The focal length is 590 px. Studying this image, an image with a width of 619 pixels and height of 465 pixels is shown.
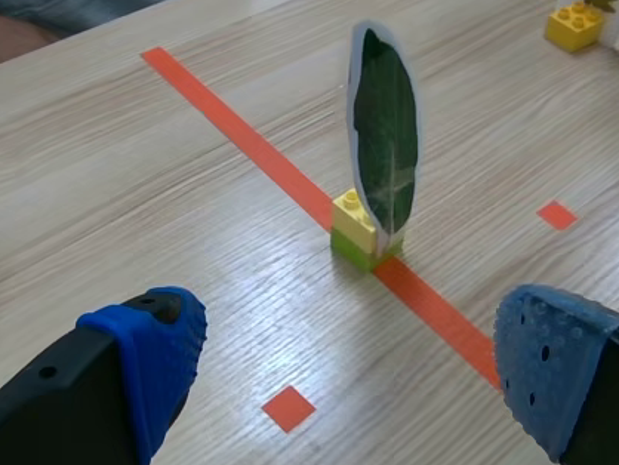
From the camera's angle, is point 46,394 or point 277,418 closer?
point 46,394

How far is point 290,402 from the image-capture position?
0.296 metres

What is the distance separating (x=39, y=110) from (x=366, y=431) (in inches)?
13.71

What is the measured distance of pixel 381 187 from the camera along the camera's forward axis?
1.016 ft

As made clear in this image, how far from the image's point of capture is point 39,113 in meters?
0.451

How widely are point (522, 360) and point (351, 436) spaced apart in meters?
0.182

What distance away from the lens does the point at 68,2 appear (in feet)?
2.215

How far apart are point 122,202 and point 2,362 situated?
128 millimetres

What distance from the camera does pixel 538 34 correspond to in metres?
0.523

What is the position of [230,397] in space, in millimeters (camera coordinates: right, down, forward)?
(-42, 87, 298)

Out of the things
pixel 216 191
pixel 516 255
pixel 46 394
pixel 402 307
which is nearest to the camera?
pixel 46 394

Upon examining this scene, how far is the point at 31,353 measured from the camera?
315 mm

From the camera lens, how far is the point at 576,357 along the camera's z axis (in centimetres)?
10.1

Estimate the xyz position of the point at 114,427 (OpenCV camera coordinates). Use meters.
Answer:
(-0.034, 0.034, 0.099)

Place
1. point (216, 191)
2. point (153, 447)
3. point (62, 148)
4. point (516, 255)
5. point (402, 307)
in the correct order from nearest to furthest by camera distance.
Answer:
point (153, 447) → point (402, 307) → point (516, 255) → point (216, 191) → point (62, 148)

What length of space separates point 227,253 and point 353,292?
0.268ft

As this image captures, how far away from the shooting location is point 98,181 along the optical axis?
0.403 metres

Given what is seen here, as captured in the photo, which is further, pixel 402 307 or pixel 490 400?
pixel 402 307

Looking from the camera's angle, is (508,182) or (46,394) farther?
(508,182)

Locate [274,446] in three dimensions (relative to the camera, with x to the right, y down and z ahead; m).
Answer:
(-0.017, 0.107, 0.281)

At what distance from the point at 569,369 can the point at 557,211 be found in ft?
1.009

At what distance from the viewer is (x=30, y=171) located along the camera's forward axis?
41.0cm

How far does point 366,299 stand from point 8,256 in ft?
0.734
